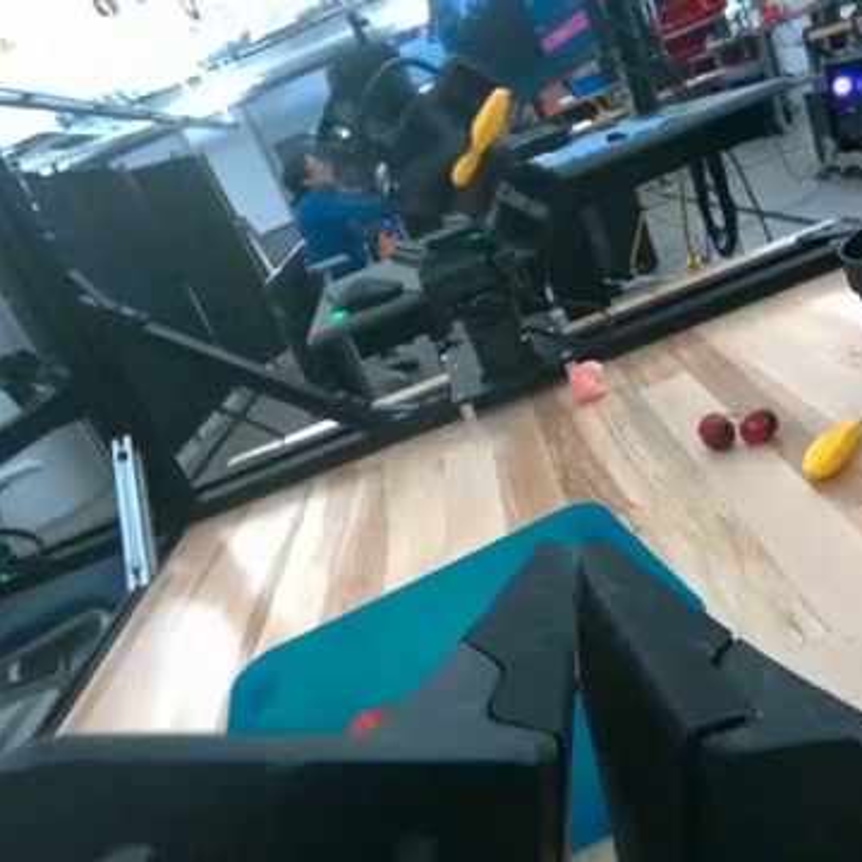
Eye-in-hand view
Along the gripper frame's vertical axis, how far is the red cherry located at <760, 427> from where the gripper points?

11.3 cm down

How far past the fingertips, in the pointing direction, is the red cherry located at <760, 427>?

Roughly 36.6 cm

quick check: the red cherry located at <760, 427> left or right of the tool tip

Right

